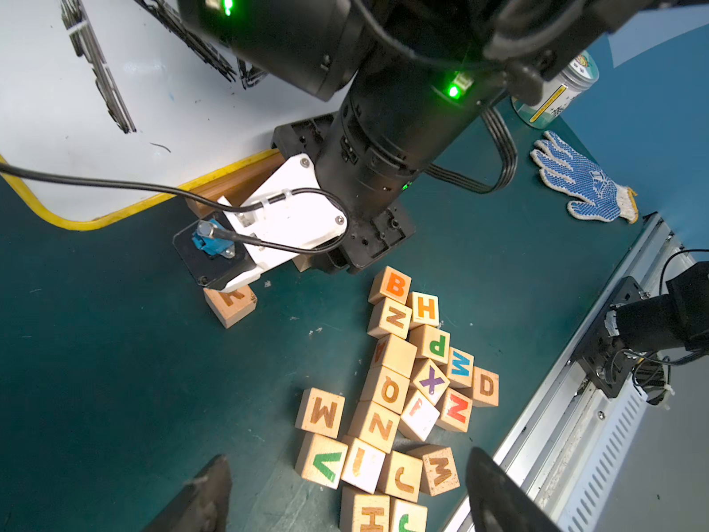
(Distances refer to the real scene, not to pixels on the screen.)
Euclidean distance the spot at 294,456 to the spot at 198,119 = 24.4 centimetres
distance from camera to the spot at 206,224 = 14.4 centimetres
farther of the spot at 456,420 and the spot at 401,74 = the spot at 456,420
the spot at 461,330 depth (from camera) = 32.9 centimetres
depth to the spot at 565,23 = 9.0 centimetres
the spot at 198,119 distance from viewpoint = 20.5 centimetres
